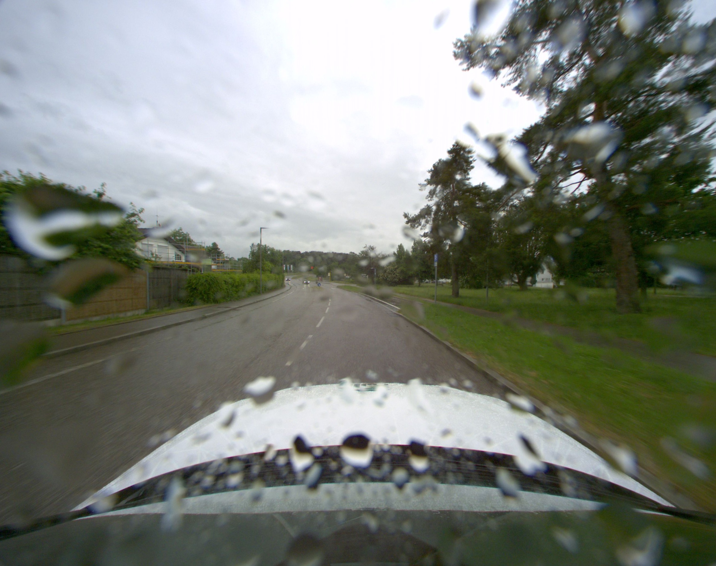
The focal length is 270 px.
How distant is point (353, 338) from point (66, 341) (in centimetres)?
747

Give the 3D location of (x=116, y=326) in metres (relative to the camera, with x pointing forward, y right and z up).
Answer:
(9.22, -8.49, -1.52)

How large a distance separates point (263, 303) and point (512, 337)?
59.6 ft

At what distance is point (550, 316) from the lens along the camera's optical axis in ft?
35.2

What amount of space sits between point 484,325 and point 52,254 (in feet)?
47.6

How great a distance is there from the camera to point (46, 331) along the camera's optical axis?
7963 mm

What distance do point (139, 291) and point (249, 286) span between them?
14938 mm

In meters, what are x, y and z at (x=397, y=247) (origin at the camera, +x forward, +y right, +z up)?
(61.61, 7.80, 7.72)

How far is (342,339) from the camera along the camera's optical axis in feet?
23.7

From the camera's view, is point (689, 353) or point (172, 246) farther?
point (172, 246)

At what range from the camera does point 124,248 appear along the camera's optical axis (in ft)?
37.9

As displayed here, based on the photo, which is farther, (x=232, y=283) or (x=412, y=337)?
(x=232, y=283)

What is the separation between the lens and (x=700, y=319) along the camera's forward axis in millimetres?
7866

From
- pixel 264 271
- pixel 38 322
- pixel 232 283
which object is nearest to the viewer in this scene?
pixel 38 322

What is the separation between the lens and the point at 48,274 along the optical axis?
357 inches

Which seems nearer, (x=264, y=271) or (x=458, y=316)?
(x=458, y=316)

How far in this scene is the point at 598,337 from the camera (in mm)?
7257

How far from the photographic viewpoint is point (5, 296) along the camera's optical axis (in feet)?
25.6

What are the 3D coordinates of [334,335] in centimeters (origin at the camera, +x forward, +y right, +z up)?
(780, -84, -155)

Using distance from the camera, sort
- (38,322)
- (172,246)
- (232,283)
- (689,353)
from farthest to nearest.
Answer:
(172,246), (232,283), (38,322), (689,353)

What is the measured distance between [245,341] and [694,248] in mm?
23389

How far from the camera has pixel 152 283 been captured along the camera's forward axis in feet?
49.2

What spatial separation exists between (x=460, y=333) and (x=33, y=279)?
13377mm
